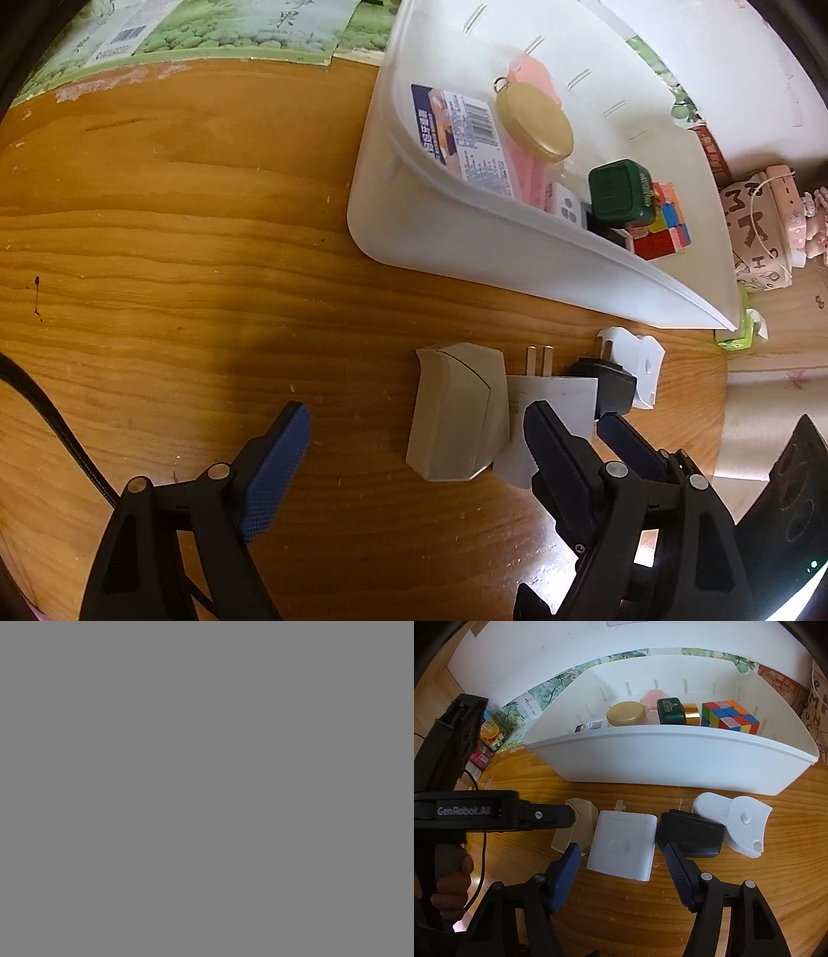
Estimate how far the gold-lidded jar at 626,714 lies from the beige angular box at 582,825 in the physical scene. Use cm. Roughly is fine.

15

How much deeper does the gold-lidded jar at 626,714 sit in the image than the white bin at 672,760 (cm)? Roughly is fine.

6

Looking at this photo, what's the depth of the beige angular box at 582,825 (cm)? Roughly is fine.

15

